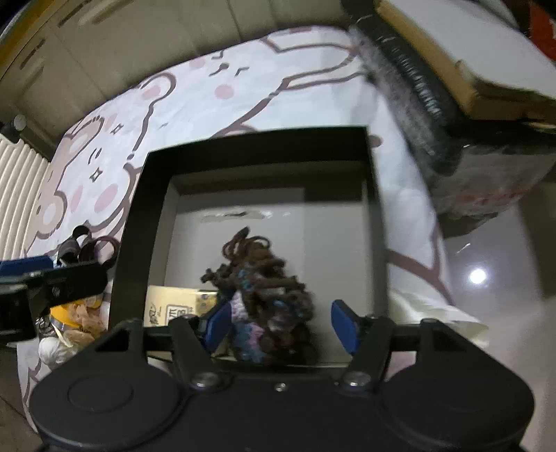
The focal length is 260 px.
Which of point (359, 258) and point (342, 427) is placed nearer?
point (342, 427)

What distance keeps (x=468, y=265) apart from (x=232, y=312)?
0.370 m

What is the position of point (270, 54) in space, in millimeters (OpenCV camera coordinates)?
(-21, -305, 342)

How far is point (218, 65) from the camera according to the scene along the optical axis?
0.361 m

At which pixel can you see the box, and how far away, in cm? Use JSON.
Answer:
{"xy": [256, 139], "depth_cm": 20.1}

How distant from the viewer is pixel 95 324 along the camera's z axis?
213mm

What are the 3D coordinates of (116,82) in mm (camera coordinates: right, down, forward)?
(-376, -356, 409)

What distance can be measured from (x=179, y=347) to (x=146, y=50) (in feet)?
1.849

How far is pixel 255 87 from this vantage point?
0.318 meters

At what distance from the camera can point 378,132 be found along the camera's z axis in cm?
25.6

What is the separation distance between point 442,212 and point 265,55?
0.365 meters

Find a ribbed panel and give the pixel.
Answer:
(17, 194)

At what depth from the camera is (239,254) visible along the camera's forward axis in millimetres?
162

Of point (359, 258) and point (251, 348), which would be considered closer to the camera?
point (251, 348)

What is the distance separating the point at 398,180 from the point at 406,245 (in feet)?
0.222

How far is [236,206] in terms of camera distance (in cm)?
24.9

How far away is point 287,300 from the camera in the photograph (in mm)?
140

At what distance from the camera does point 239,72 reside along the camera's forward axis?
1.115 ft

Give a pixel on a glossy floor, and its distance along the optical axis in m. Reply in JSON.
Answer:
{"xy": [486, 278], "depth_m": 0.322}

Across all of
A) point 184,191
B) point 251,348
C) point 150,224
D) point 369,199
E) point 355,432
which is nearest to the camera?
point 355,432
